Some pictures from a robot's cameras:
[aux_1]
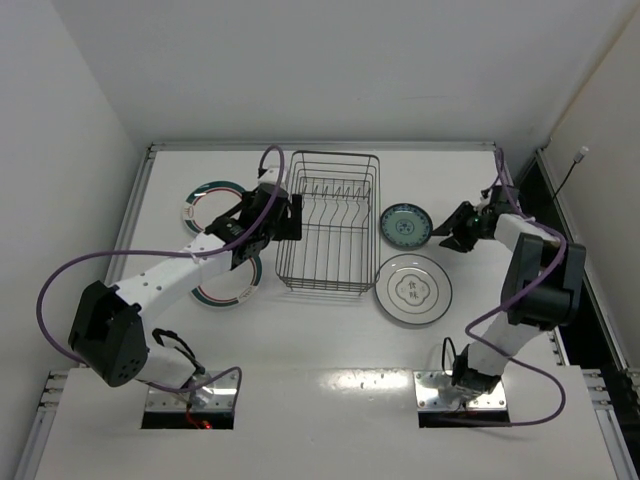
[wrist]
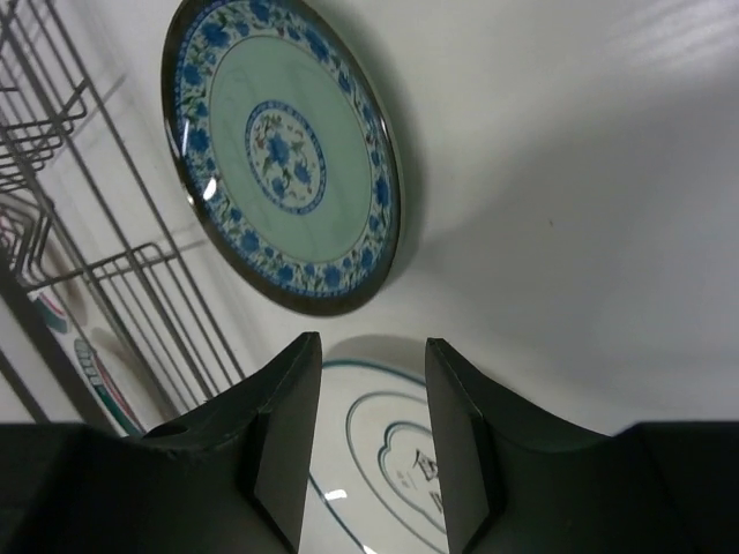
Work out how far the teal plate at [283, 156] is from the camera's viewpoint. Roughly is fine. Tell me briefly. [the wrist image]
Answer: The teal plate at [283, 156] is at a depth of 0.22 m.
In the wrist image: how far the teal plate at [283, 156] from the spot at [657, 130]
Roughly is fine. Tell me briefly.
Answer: The straight-line distance between the teal plate at [283, 156] and the spot at [657, 130] is 0.15 m.
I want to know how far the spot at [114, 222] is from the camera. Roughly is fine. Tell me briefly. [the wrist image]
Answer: The spot at [114, 222] is at a depth of 0.37 m.
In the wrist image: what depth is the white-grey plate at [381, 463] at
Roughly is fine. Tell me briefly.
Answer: From where the picture was taken, the white-grey plate at [381, 463] is about 0.28 m away.
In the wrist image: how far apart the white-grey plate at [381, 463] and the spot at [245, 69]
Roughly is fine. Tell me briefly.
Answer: The white-grey plate at [381, 463] and the spot at [245, 69] sit about 0.23 m from each other.
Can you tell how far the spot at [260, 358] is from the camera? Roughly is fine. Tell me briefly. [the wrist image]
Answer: The estimated depth of the spot at [260, 358] from the camera is 0.32 m.
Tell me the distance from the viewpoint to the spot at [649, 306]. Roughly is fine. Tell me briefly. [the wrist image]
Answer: The depth of the spot at [649, 306] is 0.14 m.
